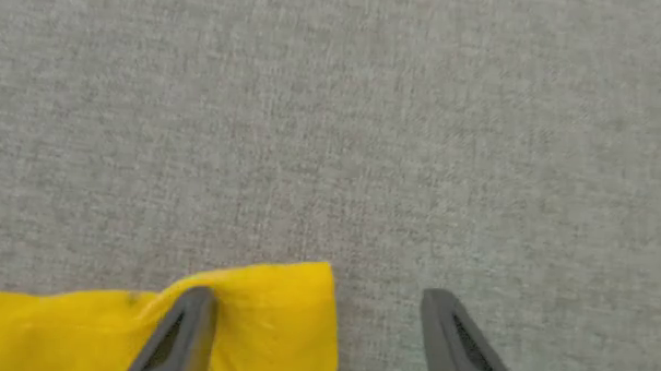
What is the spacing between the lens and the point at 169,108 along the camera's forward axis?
126mm

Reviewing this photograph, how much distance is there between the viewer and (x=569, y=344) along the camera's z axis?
0.400ft

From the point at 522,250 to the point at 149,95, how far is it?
0.310ft

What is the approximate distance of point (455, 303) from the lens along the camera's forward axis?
99mm

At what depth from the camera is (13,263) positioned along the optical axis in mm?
109

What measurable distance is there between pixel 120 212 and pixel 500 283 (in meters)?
0.09

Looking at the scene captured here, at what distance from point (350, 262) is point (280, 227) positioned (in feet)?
0.06

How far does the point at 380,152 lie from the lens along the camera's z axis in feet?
0.43

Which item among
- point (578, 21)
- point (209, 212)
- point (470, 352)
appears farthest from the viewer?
point (578, 21)

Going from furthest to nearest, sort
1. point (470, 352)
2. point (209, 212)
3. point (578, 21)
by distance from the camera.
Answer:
point (578, 21) > point (209, 212) > point (470, 352)

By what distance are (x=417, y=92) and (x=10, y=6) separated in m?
0.10

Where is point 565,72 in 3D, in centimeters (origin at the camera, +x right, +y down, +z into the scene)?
(6.2, -3.0, 14.7)

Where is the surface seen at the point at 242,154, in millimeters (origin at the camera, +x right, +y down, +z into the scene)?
(-21, -7, 124)

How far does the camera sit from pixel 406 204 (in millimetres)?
127

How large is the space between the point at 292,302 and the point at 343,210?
0.03 m

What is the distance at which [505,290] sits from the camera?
0.12 m

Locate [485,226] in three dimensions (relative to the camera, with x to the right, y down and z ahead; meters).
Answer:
(0.036, 0.010, 0.128)

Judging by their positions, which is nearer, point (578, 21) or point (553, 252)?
point (553, 252)

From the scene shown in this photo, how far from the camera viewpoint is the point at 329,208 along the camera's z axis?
0.12m

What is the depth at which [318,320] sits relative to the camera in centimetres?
10.8

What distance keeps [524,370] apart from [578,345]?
1.5 cm

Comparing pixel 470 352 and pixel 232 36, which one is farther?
pixel 232 36

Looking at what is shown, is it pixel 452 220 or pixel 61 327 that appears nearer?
pixel 61 327
